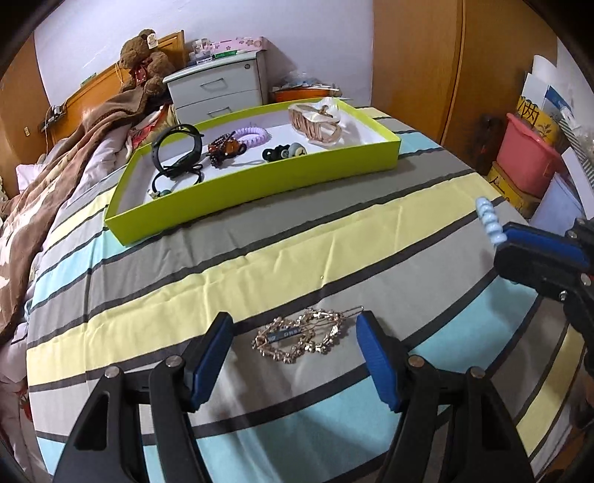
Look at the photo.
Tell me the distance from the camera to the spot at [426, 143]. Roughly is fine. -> 23 centimetres
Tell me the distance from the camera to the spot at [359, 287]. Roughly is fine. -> 13 centimetres
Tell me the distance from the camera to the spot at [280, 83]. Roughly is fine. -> 101 centimetres
